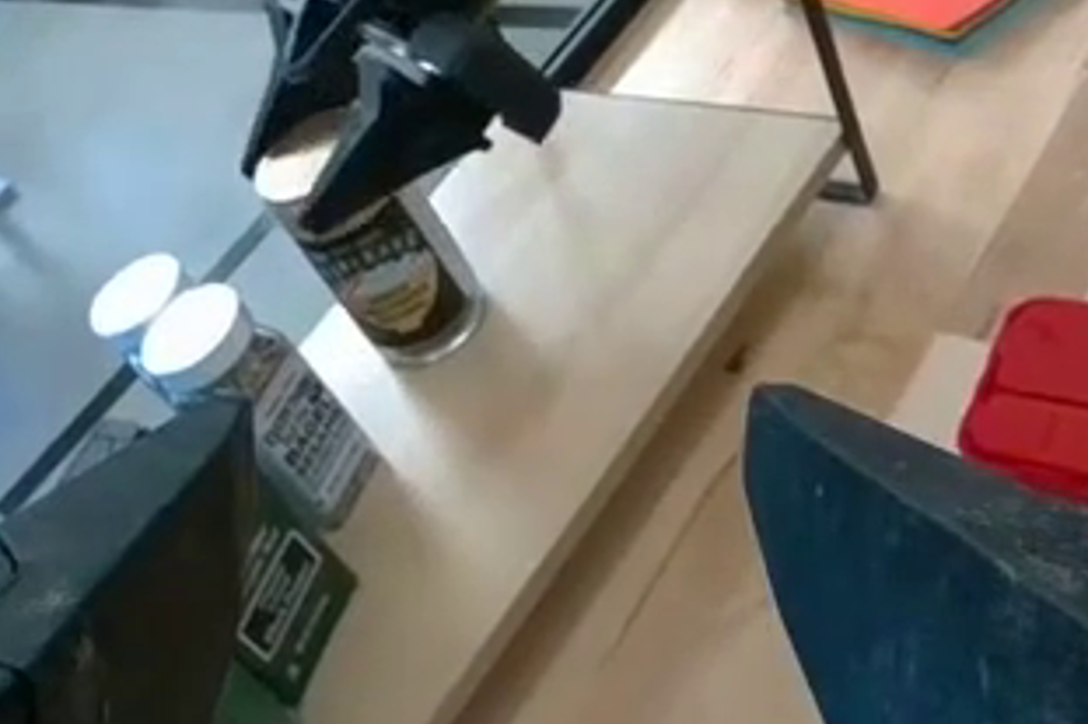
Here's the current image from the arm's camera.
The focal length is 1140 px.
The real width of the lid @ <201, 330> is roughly 1.7 in.
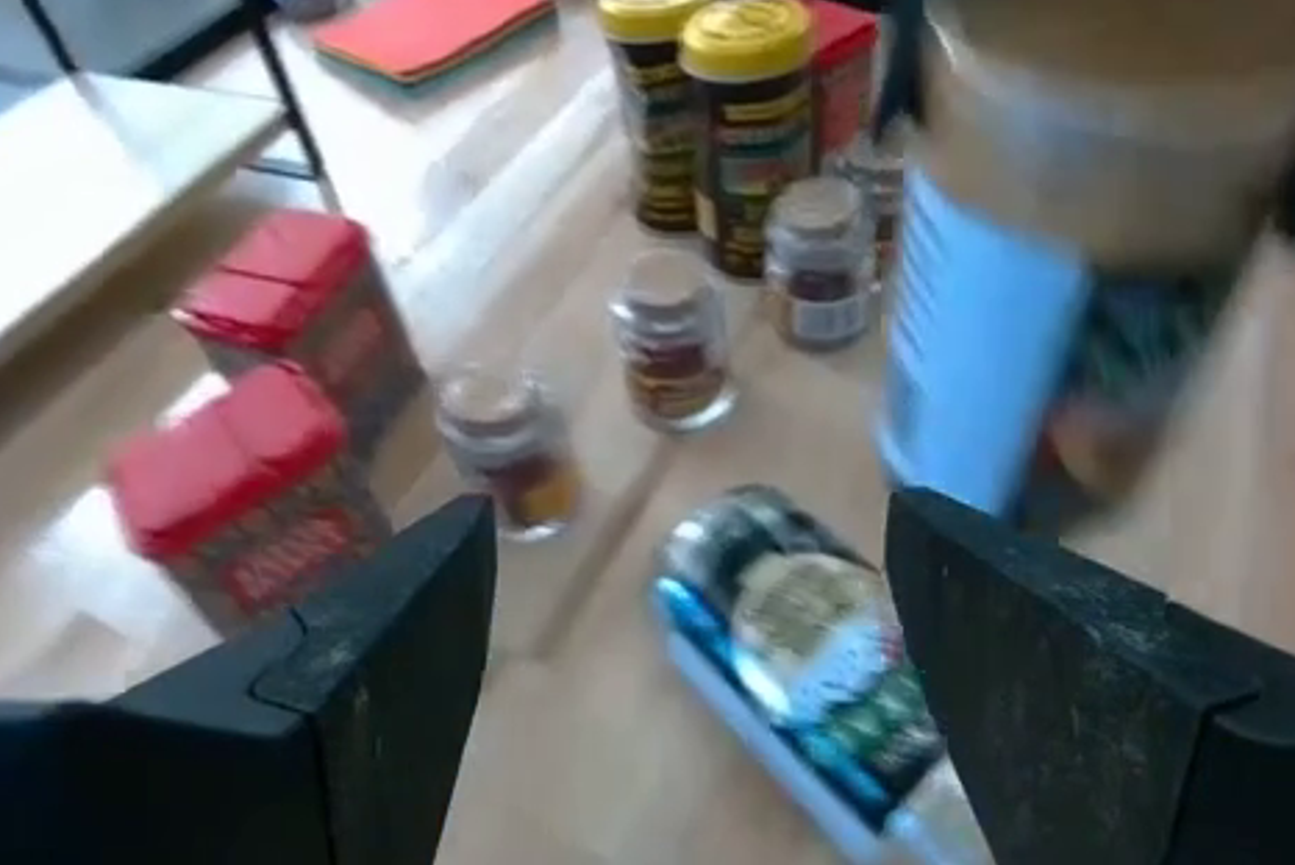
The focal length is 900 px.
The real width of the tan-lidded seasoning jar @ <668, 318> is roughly 1.4 in.
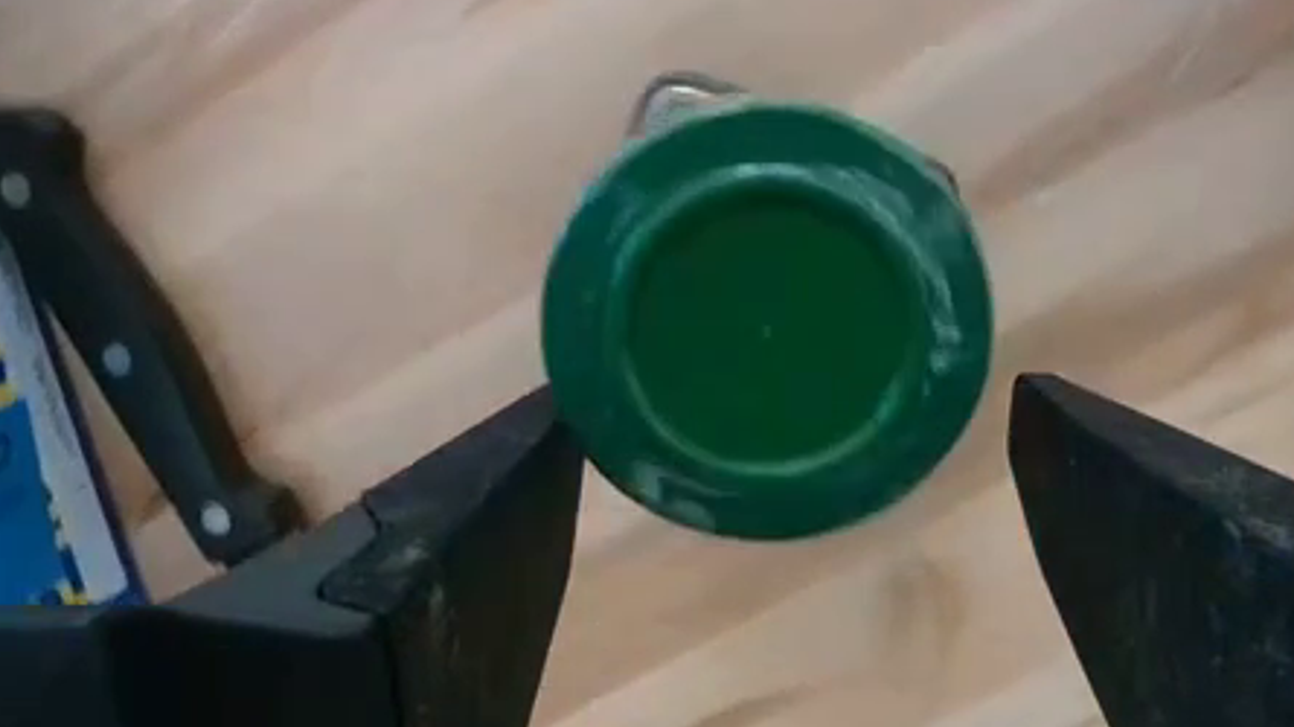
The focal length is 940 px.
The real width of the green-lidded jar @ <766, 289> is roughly 1.7 in.
